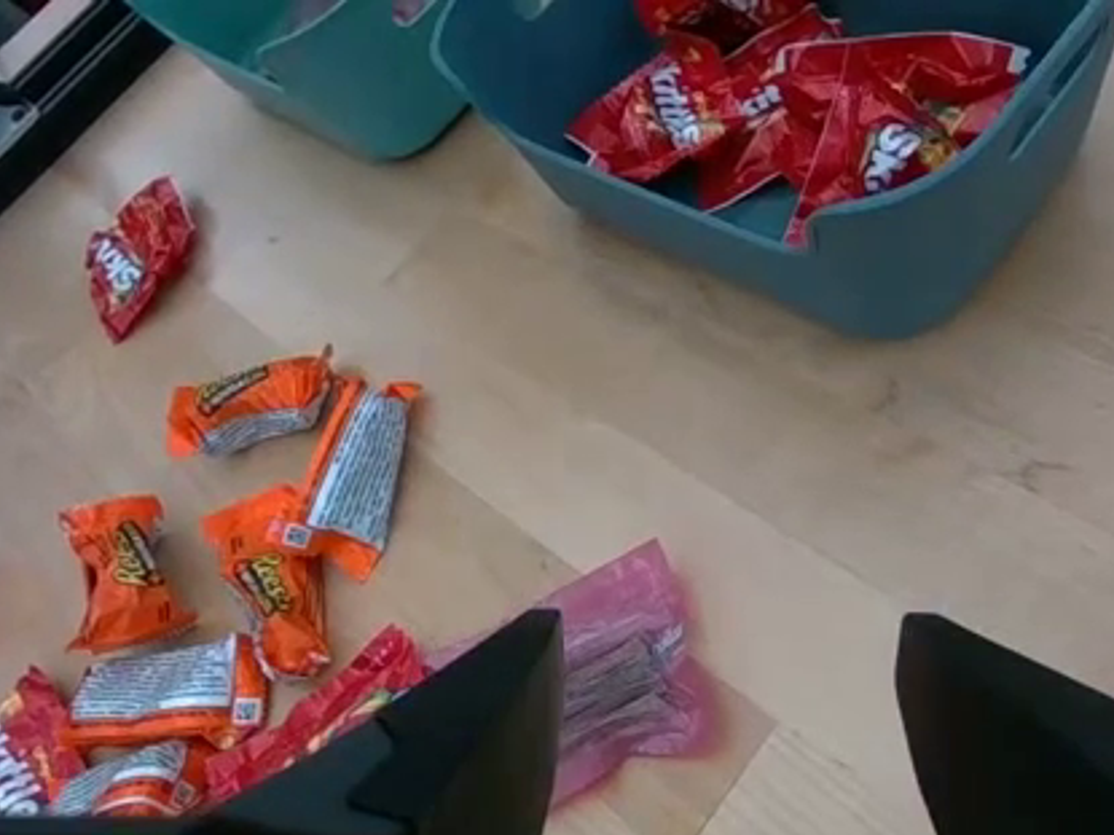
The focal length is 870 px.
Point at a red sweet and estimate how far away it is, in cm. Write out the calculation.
Pixel: (140, 251)
Edges: (94, 300), (187, 207)
Size in the image = √((187 - 94)² + (300 - 207)²) = 132 px
Actual size ≈ 6.4 cm
Depth = focal length · actual size / size in the image = 870 · 6.4 / 132 = 42.2 cm
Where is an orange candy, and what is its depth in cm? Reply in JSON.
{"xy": [269, 578], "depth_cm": 29.8}
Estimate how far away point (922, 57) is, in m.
0.277
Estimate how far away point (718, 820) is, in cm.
23.3
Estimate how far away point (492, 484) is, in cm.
30.7
